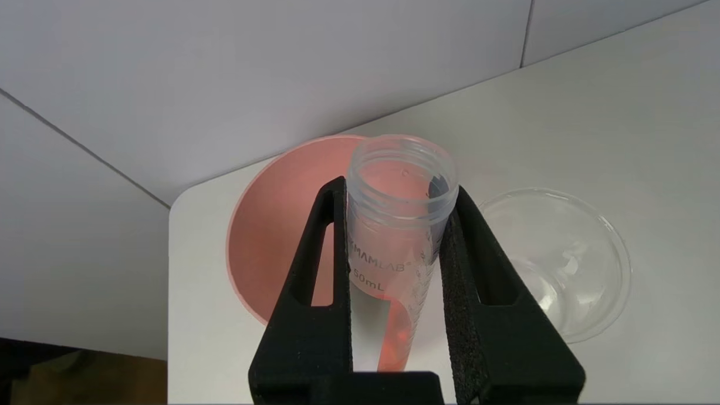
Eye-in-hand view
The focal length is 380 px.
Quick one: depth of pixel (80,200)? Reply in plain English. 36.9 centimeters, roughly.
What is the distance between the camera and pixel (177,61)? Reply in plain English. The depth is 27.6 centimeters.
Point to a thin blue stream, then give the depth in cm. I can't see the thin blue stream here.
